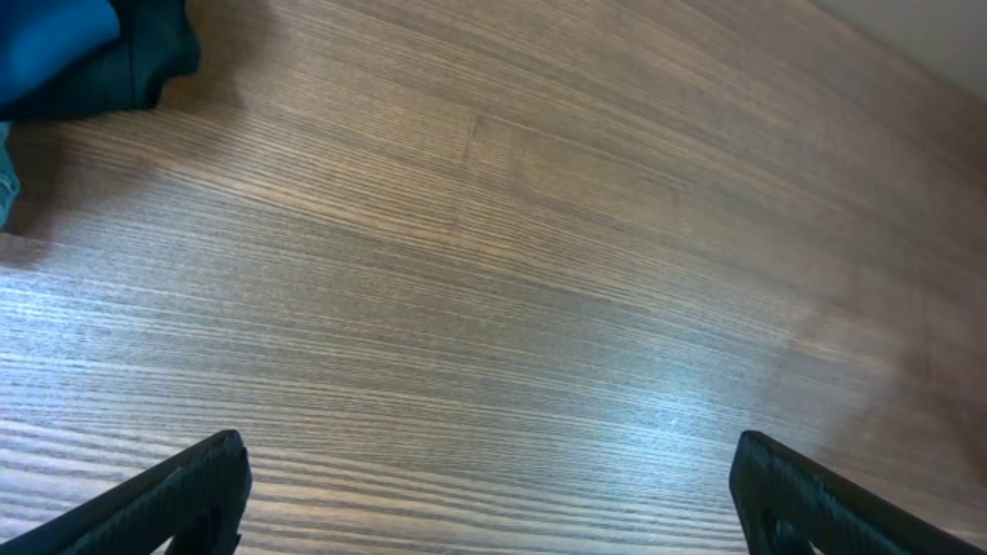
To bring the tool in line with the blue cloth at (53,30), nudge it left.
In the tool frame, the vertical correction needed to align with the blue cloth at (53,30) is 7 cm up.
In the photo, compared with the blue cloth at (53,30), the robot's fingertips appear lower.
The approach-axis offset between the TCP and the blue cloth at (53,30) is 13 cm.
